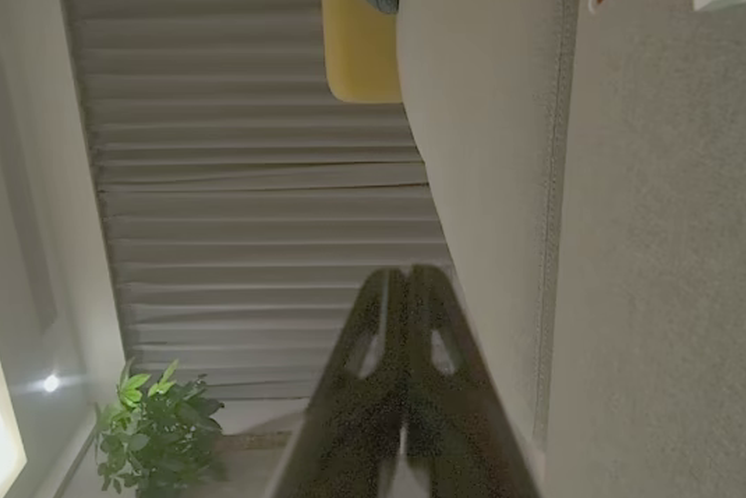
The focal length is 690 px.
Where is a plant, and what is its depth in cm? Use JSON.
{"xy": [154, 424], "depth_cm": 365.7}
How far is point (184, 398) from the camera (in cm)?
374.7
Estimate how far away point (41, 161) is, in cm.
386.7
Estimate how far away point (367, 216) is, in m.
4.067
